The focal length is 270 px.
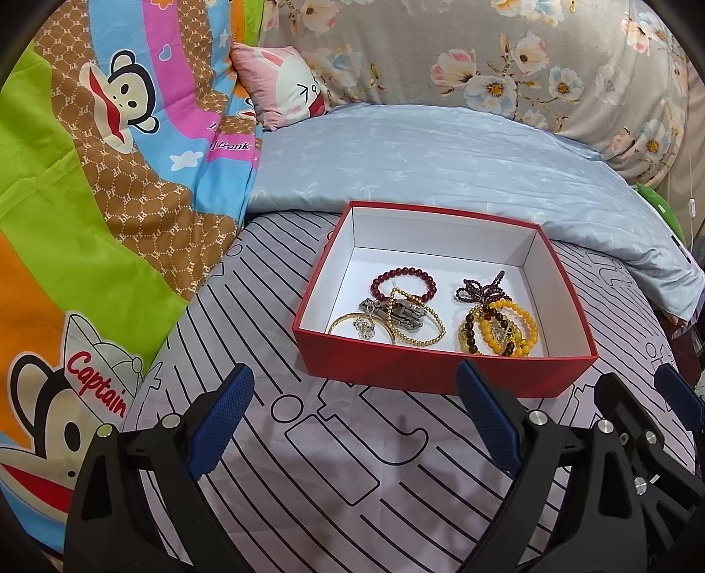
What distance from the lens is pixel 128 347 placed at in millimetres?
194

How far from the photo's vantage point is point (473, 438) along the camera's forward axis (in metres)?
0.167

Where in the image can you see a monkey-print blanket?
[88, 198]

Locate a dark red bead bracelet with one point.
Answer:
(403, 282)

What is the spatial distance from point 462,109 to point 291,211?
902 mm

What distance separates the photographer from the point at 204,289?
29.1 centimetres

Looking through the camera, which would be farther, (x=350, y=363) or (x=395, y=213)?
(x=395, y=213)

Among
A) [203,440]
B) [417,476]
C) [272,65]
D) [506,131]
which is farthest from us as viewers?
[506,131]

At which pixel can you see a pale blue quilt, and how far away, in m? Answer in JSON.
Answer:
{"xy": [440, 167], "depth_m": 0.445}

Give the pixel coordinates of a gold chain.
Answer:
(422,326)

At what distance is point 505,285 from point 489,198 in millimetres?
162

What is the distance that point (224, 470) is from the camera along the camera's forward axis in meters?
0.153

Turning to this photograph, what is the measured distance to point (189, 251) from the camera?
0.357m

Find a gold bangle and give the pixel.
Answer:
(347,321)

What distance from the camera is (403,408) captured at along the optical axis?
7.54 inches

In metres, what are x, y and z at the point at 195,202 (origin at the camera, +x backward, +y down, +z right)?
(-0.370, -0.136, -0.253)

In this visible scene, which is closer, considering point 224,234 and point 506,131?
point 224,234

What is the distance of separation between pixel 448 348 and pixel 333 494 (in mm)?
155

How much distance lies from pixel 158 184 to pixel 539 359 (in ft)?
1.622

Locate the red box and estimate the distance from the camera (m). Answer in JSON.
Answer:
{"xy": [440, 375], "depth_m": 0.173}

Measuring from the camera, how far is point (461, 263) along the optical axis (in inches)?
12.12

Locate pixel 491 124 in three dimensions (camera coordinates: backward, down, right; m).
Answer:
(-0.771, -0.595, 0.513)

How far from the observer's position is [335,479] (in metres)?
0.154
